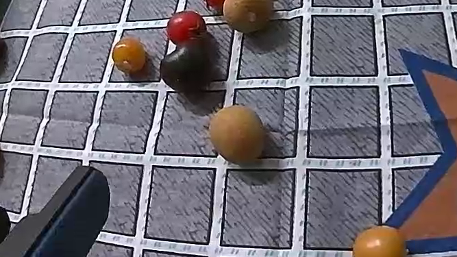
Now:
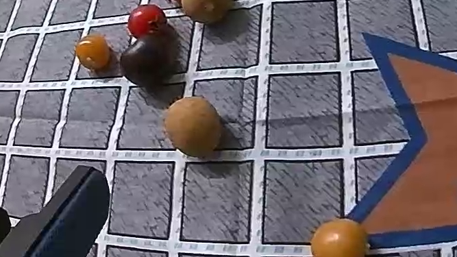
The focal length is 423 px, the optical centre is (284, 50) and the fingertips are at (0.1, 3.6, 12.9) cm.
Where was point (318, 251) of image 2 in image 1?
[359, 256]
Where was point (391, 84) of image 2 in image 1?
[426, 100]
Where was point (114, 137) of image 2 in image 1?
[152, 142]
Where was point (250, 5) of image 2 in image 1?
[289, 16]
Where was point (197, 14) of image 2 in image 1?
[239, 23]
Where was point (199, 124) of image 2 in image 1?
[245, 133]
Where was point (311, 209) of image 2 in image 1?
[351, 216]
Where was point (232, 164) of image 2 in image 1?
[274, 172]
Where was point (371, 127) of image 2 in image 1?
[407, 139]
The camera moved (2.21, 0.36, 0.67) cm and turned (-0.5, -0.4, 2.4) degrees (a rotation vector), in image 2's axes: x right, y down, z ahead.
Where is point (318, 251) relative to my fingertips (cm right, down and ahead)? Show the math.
Same point in image 1: (359, 256)
Lens distortion: too large to triangulate
Depth ~ 14.7 cm
Right of the camera ~ 1.3 cm
Down from the camera ~ 7.6 cm
Offset = (right, down, depth) - fingertips = (1.3, 7.6, 14.7) - (0.1, 3.6, 12.9) = (1.2, 4.0, 1.8) cm
Between the fingers? no
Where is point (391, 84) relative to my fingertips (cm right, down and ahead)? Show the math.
Same point in image 1: (426, 100)
Lens distortion: too large to triangulate
Depth ~ 19.0 cm
Right of the camera = (x - centre x) * depth / focal length = (391 - 284) * 19.0 / 423 = 4.8 cm
Down from the camera = (y - centre y) * depth / focal length = (84 - 50) * 19.0 / 423 = 1.5 cm
Offset = (right, down, depth) - fingertips = (4.8, 1.5, 19.0) - (0.1, 3.6, 12.9) = (4.7, -2.1, 6.1) cm
Between the fingers? no
